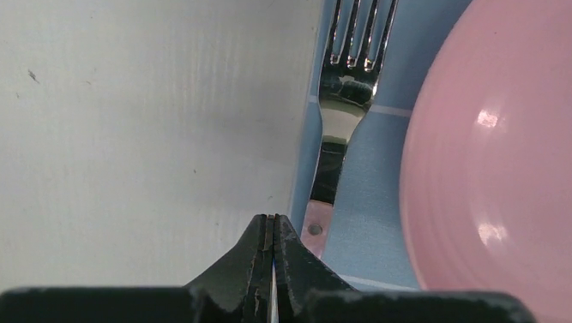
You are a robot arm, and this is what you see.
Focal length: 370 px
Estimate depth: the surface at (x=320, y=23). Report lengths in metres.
0.153 metres
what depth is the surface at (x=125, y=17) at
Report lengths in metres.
0.160 metres
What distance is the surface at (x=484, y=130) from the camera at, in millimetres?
145 millimetres
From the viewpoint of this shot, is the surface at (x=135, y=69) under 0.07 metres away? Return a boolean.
false
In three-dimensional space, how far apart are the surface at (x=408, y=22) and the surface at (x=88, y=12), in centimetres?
13.5 centimetres
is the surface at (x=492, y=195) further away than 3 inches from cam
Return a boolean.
true
